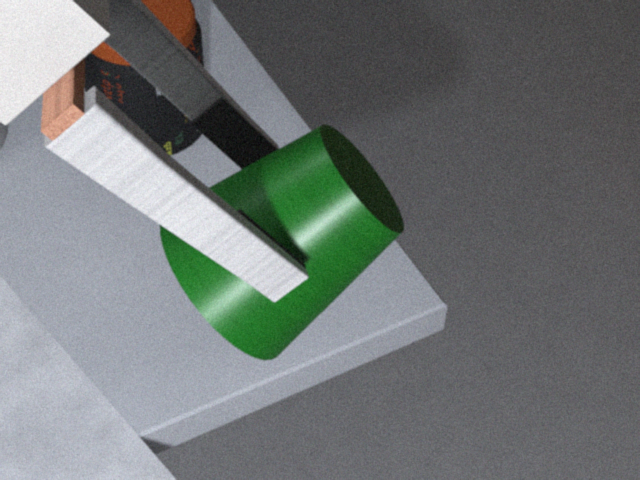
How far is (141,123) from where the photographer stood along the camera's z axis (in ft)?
2.71

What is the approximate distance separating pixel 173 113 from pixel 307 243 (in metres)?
0.39

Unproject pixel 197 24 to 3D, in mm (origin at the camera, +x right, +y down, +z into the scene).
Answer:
(-88, -154, 829)

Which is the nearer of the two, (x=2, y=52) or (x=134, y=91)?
(x=2, y=52)

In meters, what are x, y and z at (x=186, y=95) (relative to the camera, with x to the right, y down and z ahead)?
(-0.058, -0.063, 0.503)

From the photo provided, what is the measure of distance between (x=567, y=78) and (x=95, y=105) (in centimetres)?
206.9

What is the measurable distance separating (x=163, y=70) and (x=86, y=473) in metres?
0.29

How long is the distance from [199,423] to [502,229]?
1.41 meters

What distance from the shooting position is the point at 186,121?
84.2 cm

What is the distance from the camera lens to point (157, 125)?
829 millimetres

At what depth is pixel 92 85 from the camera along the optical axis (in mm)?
816

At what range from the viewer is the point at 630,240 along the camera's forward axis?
6.747 feet

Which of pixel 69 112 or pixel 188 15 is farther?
pixel 188 15

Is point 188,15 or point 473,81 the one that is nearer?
point 188,15

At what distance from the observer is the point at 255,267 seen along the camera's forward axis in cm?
44.3

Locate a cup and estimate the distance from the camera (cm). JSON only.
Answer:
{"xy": [305, 218], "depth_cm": 46.4}

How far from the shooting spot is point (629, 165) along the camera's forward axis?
2182 mm

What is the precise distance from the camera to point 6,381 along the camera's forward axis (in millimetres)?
726
